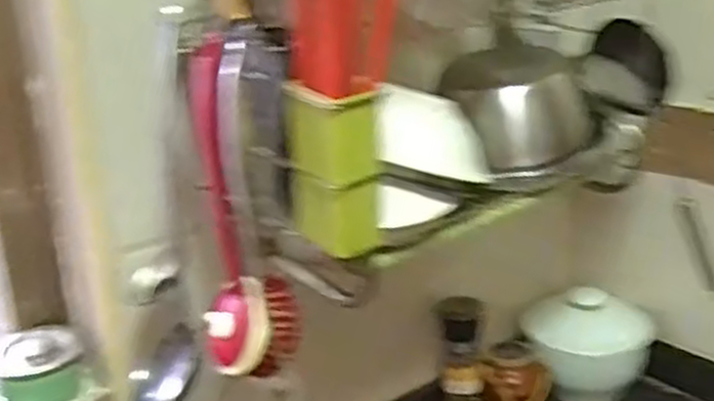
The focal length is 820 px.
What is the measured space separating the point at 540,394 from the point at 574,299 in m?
0.147

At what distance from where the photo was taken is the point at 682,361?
110.4 cm

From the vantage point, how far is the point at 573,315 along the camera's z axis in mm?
1104

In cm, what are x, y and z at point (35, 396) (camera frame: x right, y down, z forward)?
(-30.3, 18.5, 81.9)

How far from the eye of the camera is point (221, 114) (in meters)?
0.597

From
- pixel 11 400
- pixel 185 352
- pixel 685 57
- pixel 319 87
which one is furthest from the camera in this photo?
pixel 685 57

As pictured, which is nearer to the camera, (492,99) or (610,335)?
(492,99)

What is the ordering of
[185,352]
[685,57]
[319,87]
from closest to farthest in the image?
[319,87]
[185,352]
[685,57]

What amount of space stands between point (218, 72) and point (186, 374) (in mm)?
268

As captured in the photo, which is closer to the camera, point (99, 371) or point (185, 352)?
point (185, 352)

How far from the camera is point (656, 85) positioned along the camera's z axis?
86.5 centimetres

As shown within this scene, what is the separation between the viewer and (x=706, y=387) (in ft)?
3.509

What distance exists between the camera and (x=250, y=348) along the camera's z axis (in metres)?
0.663

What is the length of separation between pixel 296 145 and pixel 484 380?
1.856 feet

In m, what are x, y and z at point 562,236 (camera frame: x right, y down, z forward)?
(0.310, 0.055, 1.215)

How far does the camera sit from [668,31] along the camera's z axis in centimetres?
100.6

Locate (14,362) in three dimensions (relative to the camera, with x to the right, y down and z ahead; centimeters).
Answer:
(-32.9, 15.6, 83.5)

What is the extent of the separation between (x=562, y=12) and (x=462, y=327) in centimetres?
43.0

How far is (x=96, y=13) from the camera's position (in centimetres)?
74.0

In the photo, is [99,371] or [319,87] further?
[99,371]

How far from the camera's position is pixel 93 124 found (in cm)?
76.5

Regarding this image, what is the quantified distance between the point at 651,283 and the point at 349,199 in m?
0.619

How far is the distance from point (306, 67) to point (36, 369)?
444 millimetres
